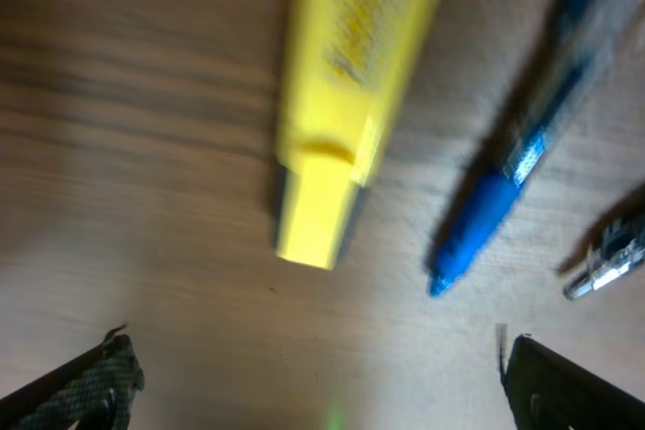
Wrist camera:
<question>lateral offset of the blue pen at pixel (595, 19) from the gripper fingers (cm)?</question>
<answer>5.8 cm to the right</answer>
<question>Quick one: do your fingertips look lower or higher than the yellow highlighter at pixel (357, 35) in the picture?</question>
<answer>lower</answer>
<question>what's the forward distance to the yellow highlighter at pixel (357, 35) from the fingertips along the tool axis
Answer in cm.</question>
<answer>1.4 cm</answer>
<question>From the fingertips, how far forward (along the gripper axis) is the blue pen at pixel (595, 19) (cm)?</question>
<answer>2.1 cm</answer>
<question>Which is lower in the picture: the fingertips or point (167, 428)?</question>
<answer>point (167, 428)</answer>
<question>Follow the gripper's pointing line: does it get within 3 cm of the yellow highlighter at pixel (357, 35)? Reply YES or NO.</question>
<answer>NO</answer>
